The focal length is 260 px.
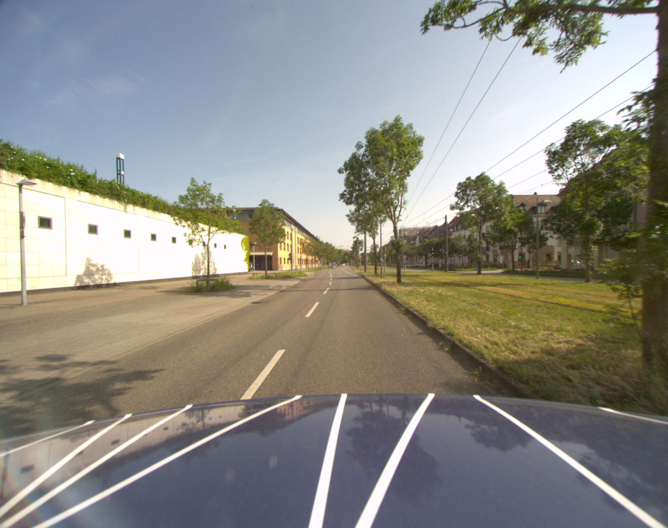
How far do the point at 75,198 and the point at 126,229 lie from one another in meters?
3.56

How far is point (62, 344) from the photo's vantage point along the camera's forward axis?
232 inches

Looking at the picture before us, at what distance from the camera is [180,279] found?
2396 cm

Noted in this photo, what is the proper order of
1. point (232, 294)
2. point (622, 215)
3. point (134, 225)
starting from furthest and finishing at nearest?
point (622, 215) → point (134, 225) → point (232, 294)

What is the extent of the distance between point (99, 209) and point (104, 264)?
3.35m

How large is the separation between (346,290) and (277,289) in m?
5.36

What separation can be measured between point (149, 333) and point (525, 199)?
7217cm

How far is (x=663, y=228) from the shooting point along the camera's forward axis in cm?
231

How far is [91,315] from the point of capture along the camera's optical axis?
29.6ft

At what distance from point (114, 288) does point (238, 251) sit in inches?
787

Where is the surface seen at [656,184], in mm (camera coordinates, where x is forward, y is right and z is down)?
(2326, 3074, -753)

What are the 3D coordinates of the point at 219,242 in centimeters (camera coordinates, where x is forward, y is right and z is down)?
(3108, -1342, -253)

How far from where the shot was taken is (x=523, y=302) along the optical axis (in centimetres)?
878

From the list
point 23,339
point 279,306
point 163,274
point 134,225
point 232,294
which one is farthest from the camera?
point 163,274

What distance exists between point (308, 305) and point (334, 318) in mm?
3008

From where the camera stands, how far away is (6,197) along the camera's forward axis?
39.9 ft

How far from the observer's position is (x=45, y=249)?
13.6 m

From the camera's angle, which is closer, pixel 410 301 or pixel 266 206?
pixel 410 301

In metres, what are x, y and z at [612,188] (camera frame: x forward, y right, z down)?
(13.14, 14.92, -4.03)

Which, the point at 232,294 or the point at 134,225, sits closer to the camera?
the point at 232,294

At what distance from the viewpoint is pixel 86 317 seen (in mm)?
8554

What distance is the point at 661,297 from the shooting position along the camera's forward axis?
2290 mm

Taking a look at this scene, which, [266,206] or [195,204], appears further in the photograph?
[266,206]
